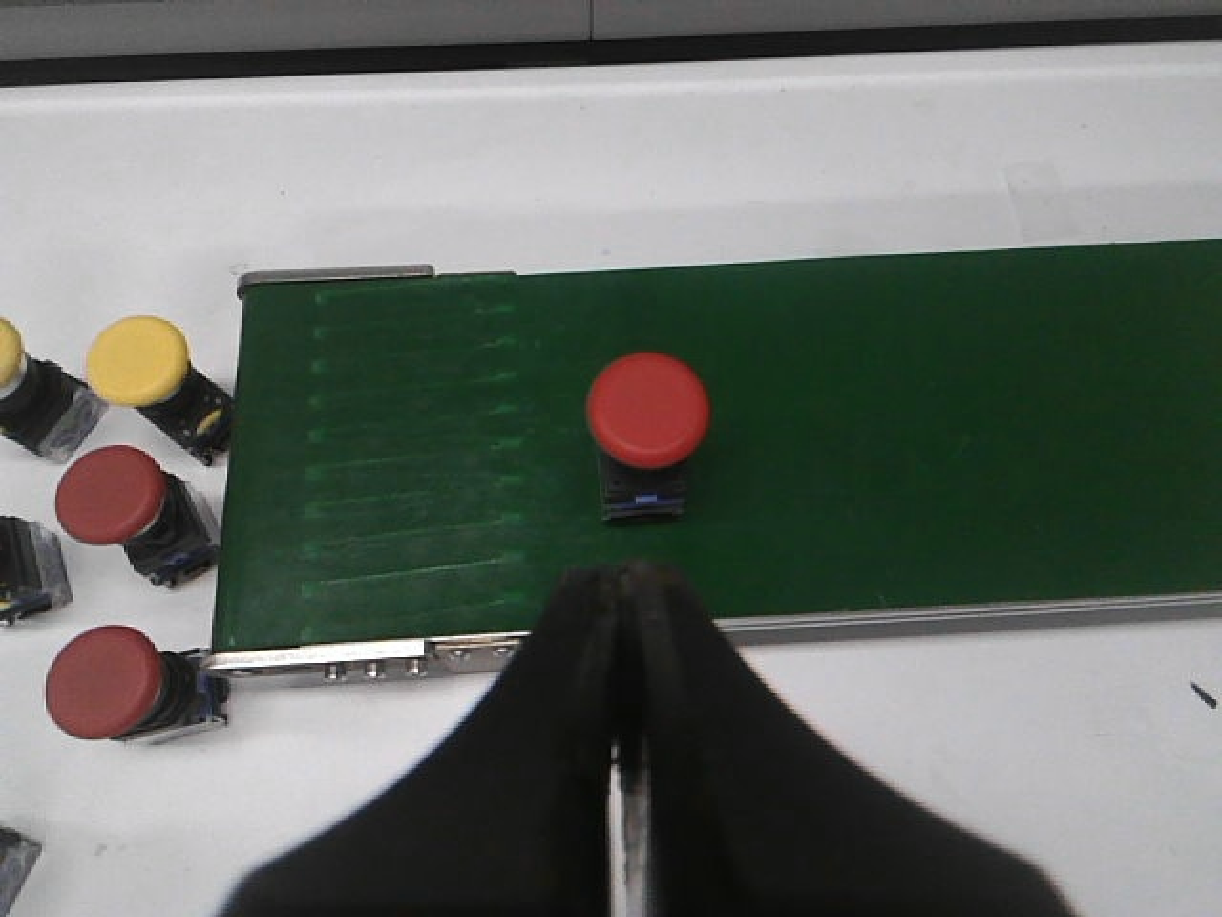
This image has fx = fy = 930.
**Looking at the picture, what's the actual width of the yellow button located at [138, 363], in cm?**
3.7 centimetres

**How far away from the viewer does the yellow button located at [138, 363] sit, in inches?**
14.2 inches

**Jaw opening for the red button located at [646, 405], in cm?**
3.9 centimetres

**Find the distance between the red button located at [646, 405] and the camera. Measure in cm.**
29.9 centimetres

